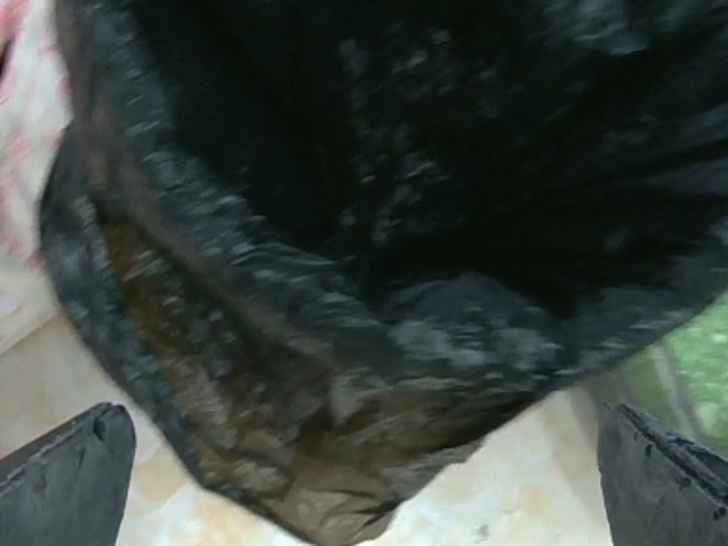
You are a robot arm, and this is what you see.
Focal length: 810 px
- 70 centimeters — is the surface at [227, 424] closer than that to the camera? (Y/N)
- Y
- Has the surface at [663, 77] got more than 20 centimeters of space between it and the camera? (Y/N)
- Y
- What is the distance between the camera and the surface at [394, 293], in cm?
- 24.0 centimeters
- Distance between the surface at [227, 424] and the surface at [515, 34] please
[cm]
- 21.1 centimeters
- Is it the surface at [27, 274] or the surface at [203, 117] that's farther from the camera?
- the surface at [27, 274]
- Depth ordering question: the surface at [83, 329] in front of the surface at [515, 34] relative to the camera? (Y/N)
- Y
